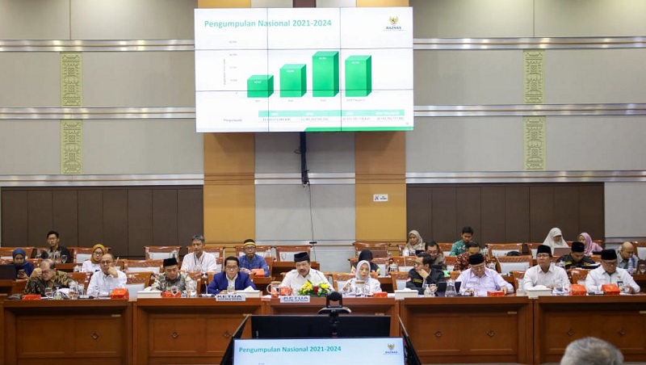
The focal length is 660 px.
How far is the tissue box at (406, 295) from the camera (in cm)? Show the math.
Endpoints: (394, 295), (417, 291)
Actual span ~ 27.0 cm
Span in pixels = sqrt((417 - 394)**2 + (295 - 291)**2) = 23 px
Depth = focal length * actual span / span in pixels = 660 * 27.0 / 23 = 774.8 cm
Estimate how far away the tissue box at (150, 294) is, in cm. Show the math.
Endpoints: (137, 294), (161, 294)
Actual span ~ 27.0 cm
Span in pixels = 161 - 137 = 24 px
Depth = focal length * actual span / span in pixels = 660 * 27.0 / 24 = 742.5 cm
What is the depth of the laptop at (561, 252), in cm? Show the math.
Endpoints: (552, 251), (570, 251)
Actual span ~ 32.2 cm
Span in pixels = 570 - 552 = 18 px
Depth = focal length * actual span / span in pixels = 660 * 32.2 / 18 = 1180.7 cm
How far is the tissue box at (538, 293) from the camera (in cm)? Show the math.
Endpoints: (526, 293), (551, 290)
Actual span ~ 28.6 cm
Span in pixels = sqrt((551 - 526)**2 + (293 - 290)**2) = 25 px
Depth = focal length * actual span / span in pixels = 660 * 28.6 / 25 = 755.0 cm
